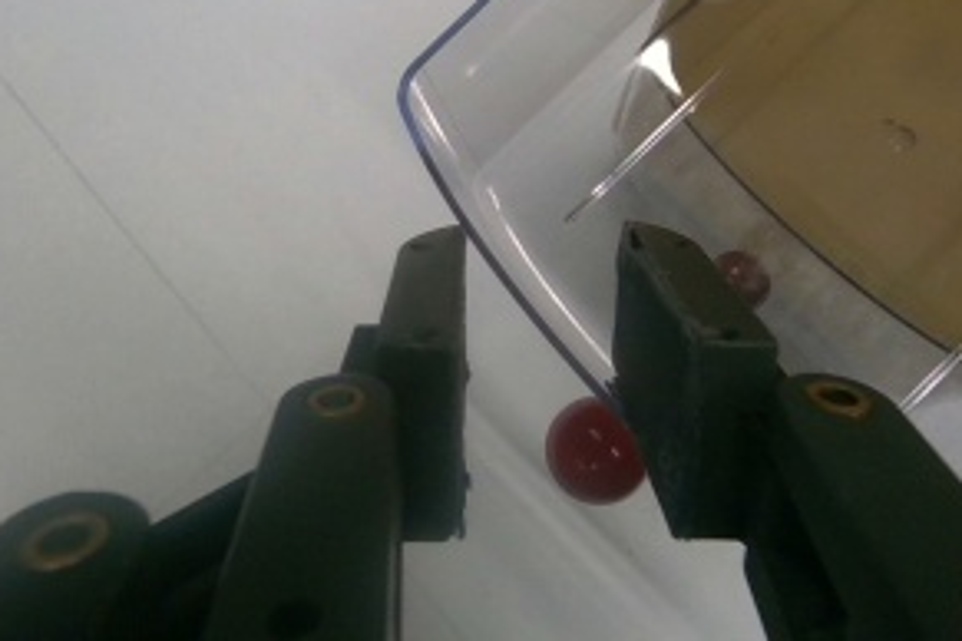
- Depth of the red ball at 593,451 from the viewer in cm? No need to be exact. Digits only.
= 9
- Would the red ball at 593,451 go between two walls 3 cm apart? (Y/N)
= Y
